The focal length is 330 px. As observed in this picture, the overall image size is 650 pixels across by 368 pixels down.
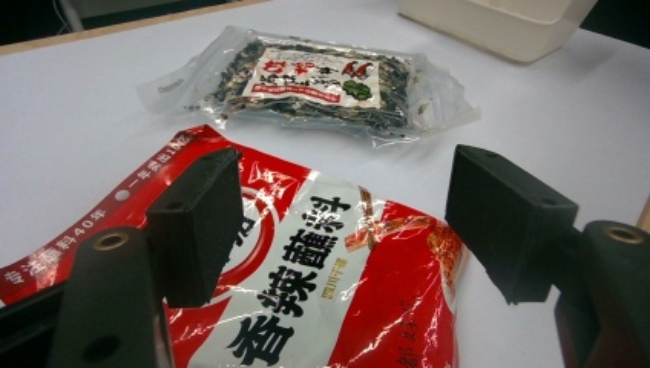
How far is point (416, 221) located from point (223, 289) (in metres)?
0.115

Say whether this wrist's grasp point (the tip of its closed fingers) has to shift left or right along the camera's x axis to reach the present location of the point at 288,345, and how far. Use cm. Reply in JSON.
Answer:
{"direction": "left", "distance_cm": 2.1}

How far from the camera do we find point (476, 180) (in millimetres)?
95

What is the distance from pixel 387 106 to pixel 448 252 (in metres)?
0.152

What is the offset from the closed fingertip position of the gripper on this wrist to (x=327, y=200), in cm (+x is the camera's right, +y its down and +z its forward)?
(-0.3, 1.5, 10.9)

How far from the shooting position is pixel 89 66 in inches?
12.84

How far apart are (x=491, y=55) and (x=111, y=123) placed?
1.415 ft

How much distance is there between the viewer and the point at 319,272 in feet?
0.583

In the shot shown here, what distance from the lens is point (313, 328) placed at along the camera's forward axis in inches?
5.98

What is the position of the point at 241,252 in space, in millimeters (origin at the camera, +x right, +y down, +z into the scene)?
(-47, 38, 188)

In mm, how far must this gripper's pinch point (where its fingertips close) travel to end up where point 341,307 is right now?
82

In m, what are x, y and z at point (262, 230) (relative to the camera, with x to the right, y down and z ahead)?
(-0.037, 0.028, 0.200)

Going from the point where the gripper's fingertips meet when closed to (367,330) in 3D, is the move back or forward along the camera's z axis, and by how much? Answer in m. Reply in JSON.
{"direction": "forward", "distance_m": 0.040}

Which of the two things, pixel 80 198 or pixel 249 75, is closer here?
pixel 80 198

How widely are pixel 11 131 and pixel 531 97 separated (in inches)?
18.61

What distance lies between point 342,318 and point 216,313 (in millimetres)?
61

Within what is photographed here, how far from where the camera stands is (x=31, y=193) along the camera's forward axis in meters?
0.208

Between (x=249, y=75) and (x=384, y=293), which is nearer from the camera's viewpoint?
(x=384, y=293)

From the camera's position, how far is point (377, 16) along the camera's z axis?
49.3 centimetres

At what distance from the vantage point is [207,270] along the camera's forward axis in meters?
0.080

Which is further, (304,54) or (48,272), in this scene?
(304,54)

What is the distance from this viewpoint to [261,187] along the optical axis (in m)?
0.224

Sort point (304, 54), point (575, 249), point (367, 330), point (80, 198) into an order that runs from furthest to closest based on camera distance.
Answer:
point (304, 54), point (80, 198), point (367, 330), point (575, 249)

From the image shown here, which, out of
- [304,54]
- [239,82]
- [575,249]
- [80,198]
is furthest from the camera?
[304,54]

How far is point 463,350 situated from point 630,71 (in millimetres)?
470

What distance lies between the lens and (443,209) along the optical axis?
23.0 cm

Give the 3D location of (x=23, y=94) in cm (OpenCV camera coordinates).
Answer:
(-25.9, -7.8, 28.4)
